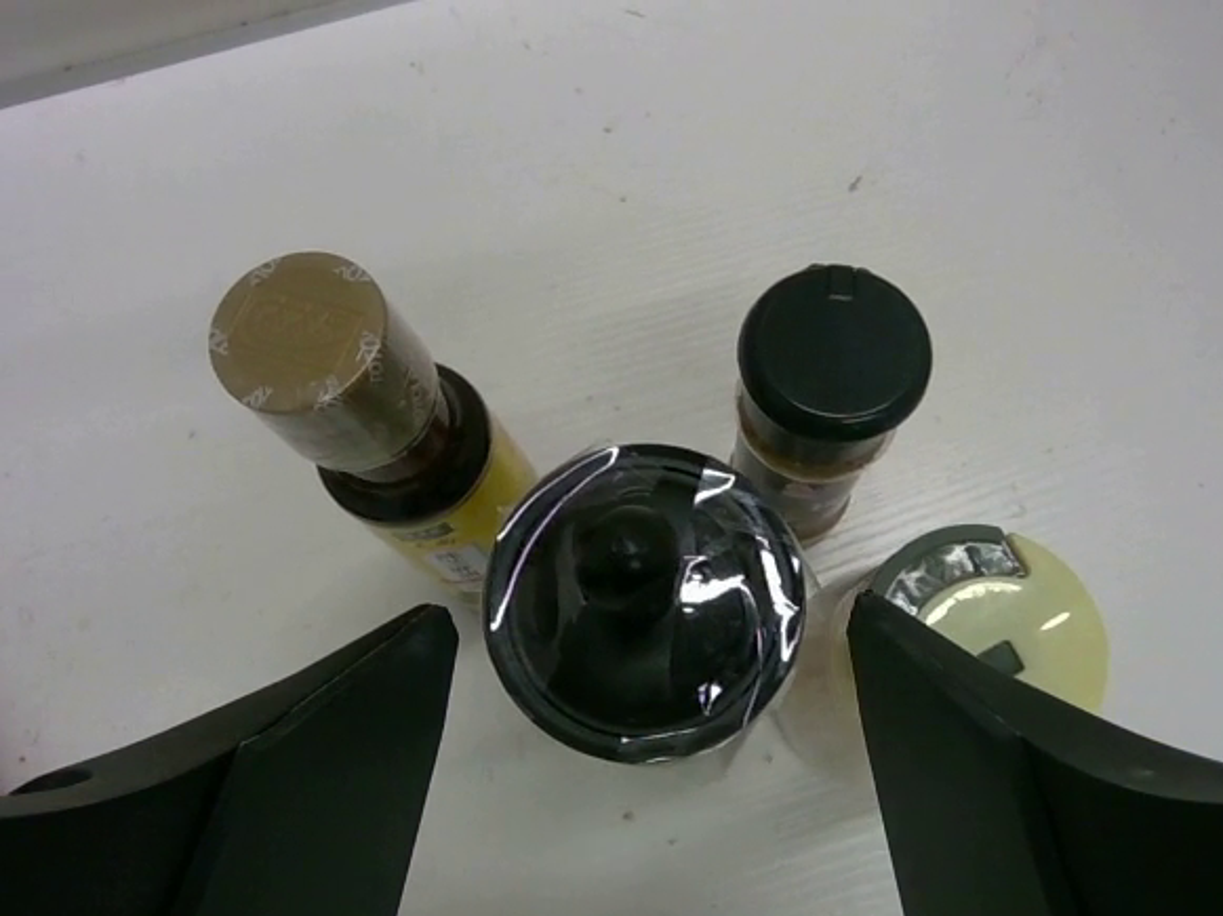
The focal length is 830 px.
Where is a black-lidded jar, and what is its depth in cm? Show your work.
Position in the image: (834, 342)
Edge pixels: (739, 339), (888, 441)
Size in the image = √((888 - 739)² + (441 - 339)²) = 181 px
Real size ≈ 3.8 cm
Depth = focal length × real size / size in the image = 830 × 3.8 / 181 = 17.4 cm
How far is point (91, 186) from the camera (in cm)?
31.5
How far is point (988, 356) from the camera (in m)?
0.29
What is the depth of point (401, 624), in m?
0.13
